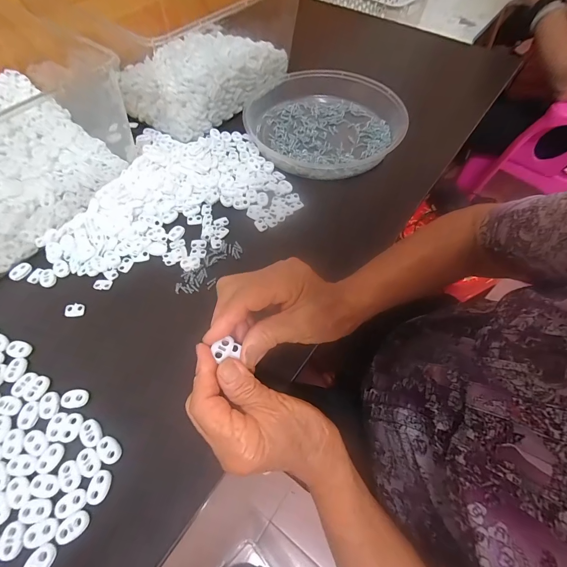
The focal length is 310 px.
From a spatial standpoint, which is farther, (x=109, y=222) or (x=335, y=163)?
(x=335, y=163)

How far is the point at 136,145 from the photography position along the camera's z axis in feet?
1.480

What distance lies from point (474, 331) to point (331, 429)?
0.686ft

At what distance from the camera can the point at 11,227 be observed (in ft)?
1.145

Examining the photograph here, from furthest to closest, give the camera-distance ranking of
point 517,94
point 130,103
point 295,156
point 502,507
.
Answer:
point 517,94 > point 130,103 > point 295,156 > point 502,507

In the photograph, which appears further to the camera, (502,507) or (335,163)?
(335,163)

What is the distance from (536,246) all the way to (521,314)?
0.188 ft

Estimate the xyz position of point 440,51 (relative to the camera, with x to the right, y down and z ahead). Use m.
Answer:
(0.361, -0.535, 0.706)

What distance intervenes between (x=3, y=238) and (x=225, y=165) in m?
0.274

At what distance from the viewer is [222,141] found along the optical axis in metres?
0.461

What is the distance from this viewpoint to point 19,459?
0.247m

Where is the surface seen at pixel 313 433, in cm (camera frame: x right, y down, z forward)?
(2.1, 10.3, 21.0)

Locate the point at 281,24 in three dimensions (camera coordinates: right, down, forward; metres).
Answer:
(-0.004, -0.552, 0.653)

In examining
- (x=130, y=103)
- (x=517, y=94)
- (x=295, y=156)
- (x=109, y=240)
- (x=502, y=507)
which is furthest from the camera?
(x=517, y=94)

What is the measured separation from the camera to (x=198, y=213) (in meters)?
0.389

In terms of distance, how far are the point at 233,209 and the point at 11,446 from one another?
1.029 ft

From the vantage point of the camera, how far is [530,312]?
253 millimetres

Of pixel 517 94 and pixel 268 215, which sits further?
pixel 517 94

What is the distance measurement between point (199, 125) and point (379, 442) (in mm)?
488

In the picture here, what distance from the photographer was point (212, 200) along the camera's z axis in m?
0.398

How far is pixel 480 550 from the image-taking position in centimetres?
20.6

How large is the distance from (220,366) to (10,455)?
7.86 inches

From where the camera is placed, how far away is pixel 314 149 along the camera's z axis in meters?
0.453
